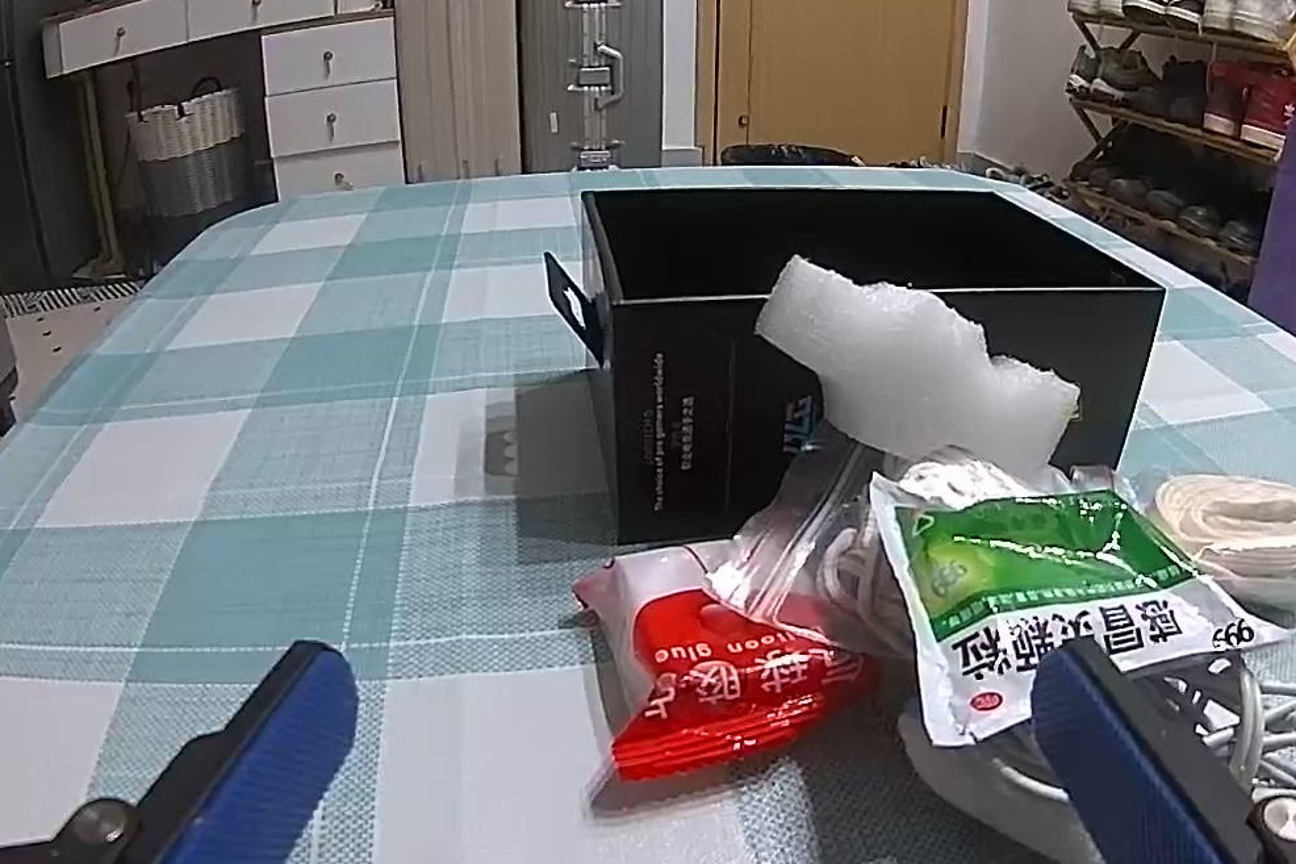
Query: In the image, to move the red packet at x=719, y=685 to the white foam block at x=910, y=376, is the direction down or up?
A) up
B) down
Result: A
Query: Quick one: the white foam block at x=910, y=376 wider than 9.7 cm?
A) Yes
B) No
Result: B
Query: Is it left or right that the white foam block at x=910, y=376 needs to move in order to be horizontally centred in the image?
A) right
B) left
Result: B
